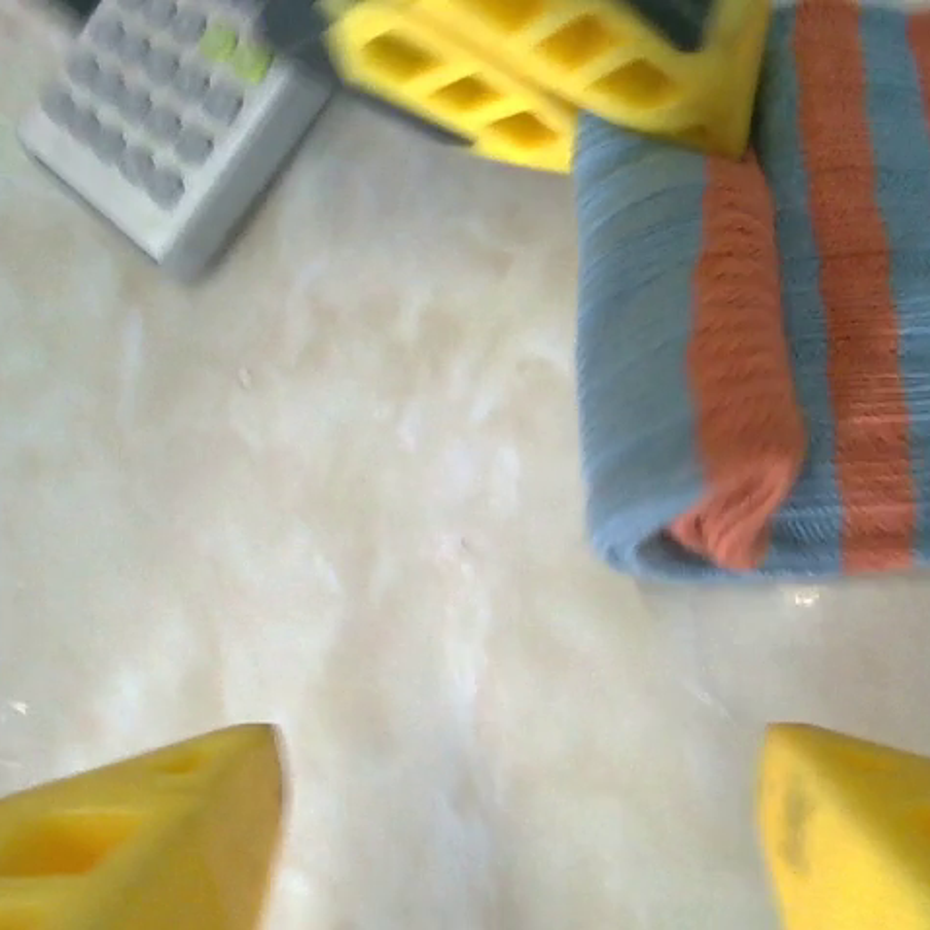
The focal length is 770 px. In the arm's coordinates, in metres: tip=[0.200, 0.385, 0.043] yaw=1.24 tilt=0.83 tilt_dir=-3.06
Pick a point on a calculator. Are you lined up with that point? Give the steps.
Calculator: at (172, 115)
Where the gripper would land if it went straight down: (606, 749)
Offset right in the picture ≈ -0.093 m
Offset up in the picture ≈ 0.141 m
Picture right, in the arm's axes = (cos(yaw), sin(yaw)) = (cos(1.24), sin(1.24)) = (0.325, 0.946)
Picture up, in the arm's axes = (-sin(yaw), cos(yaw)) = (-0.946, 0.325)
Move = offset right × picture right + offset up × picture up = -0.093 × (0.325, 0.946) + 0.141 × (-0.946, 0.325) = (-0.164, -0.042) m
Goal = tip + move = (0.200, 0.385) + (-0.164, -0.042) = (0.036, 0.343) m
Distance to move = √((-0.164)² + (-0.042)²) = 0.169 m
Lined up (within 0.02 m)? 0.169 ≥ 0.02, so no
